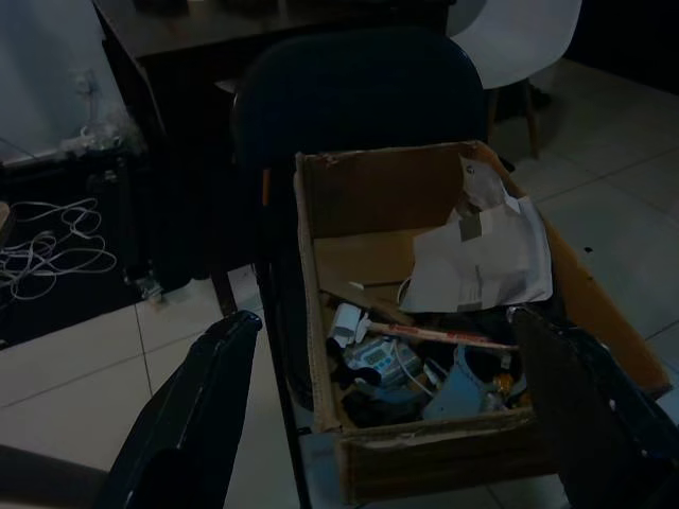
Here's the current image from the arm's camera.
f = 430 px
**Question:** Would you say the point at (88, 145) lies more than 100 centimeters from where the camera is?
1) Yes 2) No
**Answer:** 1

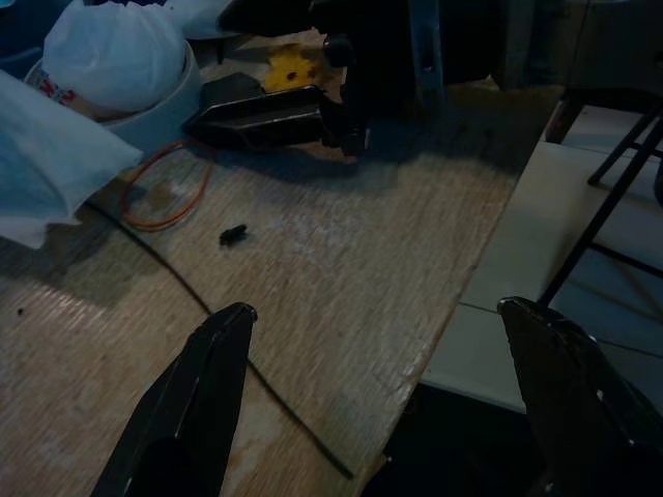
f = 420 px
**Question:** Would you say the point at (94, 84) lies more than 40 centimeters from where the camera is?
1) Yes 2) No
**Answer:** 2

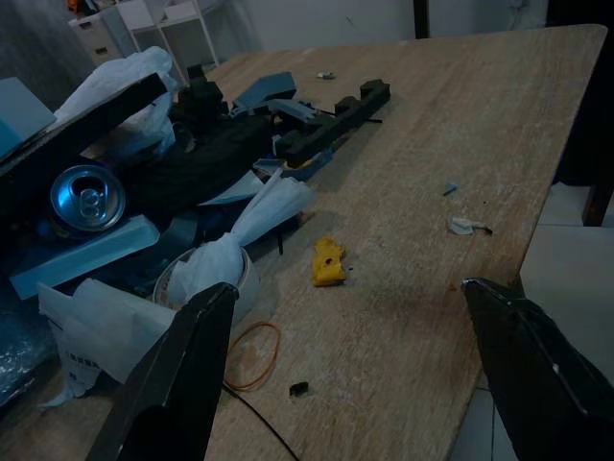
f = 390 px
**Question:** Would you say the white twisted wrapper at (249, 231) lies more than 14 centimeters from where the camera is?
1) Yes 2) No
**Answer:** 1

